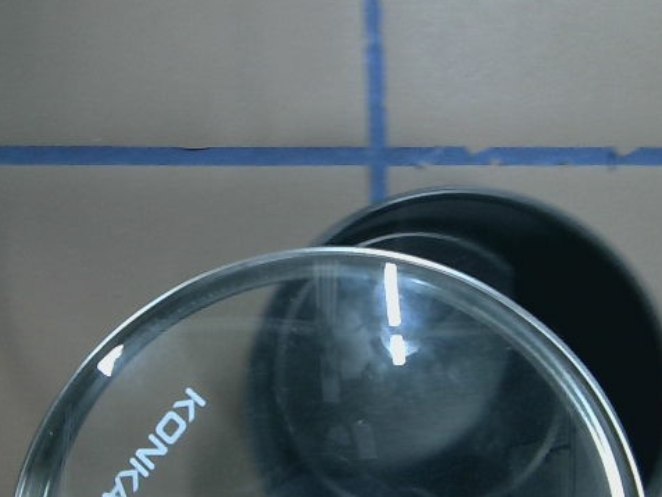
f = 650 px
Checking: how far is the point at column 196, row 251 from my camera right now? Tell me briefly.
Maybe 0.336 meters.
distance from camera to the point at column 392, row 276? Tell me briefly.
0.209 meters from the camera.
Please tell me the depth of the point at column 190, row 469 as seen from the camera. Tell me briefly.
About 0.214 meters.
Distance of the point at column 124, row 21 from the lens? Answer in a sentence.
The point at column 124, row 21 sits about 0.339 meters away.
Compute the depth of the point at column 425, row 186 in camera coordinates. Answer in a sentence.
The depth is 0.348 meters.
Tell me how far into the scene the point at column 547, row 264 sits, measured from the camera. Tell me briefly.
Looks like 0.307 meters.
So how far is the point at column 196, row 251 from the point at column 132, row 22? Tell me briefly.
Somewhere around 0.124 meters.
